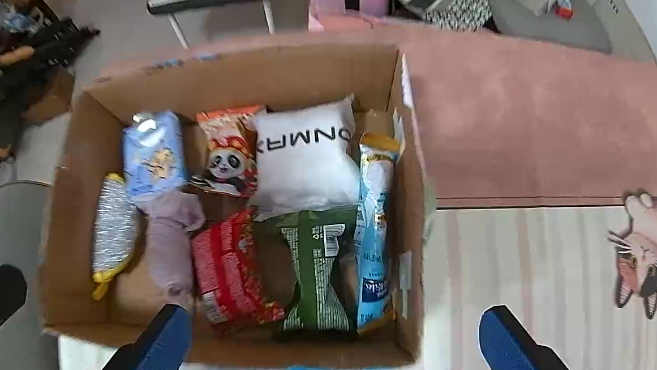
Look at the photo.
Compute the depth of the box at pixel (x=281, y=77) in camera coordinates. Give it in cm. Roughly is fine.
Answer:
I'd estimate 32 cm.
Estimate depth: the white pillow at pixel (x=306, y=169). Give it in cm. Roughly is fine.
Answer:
Roughly 30 cm from the viewpoint.
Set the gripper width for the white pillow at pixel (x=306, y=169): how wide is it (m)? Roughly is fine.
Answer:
I'd say 0.08 m.
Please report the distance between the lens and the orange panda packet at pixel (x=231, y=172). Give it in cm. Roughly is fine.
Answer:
Approximately 34 cm.
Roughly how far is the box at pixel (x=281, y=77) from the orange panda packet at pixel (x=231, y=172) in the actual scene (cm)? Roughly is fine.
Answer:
I get 11 cm.
